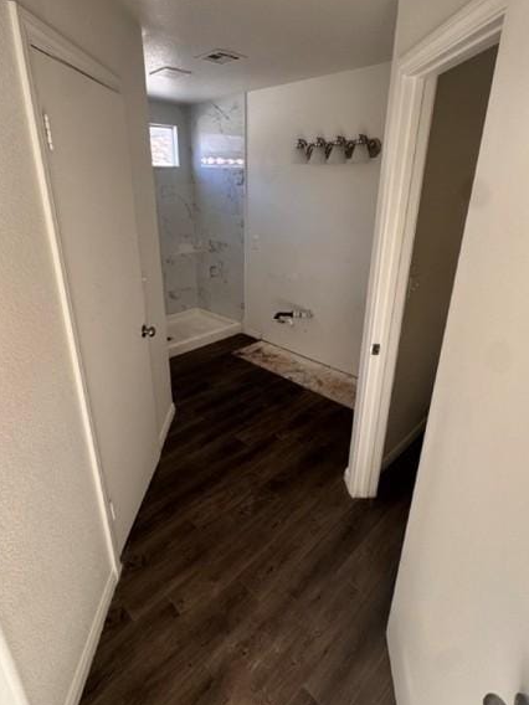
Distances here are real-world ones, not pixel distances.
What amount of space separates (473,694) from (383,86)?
9.78 feet

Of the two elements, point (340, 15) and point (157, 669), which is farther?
point (340, 15)

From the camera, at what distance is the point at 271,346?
12.9 feet

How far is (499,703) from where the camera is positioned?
0.63 meters

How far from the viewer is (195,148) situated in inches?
156

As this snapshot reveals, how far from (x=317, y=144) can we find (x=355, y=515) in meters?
2.64

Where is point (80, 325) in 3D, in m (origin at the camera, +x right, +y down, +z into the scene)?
(-0.65, -0.10, 1.28)

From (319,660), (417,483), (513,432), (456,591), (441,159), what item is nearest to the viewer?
(513,432)

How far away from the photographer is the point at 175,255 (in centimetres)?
429

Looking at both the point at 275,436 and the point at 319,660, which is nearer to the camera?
the point at 319,660

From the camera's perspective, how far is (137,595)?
1.64 meters

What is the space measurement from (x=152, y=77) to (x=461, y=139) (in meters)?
2.30

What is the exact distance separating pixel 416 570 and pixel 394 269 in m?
1.12

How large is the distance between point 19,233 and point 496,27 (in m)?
1.31

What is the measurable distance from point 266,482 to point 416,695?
1.16 metres

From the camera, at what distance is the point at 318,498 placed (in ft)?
7.03

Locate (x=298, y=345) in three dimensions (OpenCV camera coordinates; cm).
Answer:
(33, -9, 371)

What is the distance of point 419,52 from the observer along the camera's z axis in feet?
3.89

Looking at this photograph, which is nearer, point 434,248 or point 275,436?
point 434,248

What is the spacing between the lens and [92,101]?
51.3 inches

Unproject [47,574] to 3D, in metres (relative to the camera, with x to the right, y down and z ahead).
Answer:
(-0.64, 0.64, 1.13)

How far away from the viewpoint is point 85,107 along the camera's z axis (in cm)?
125

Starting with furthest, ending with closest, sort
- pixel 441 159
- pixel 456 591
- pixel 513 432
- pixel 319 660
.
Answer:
pixel 441 159 → pixel 319 660 → pixel 456 591 → pixel 513 432
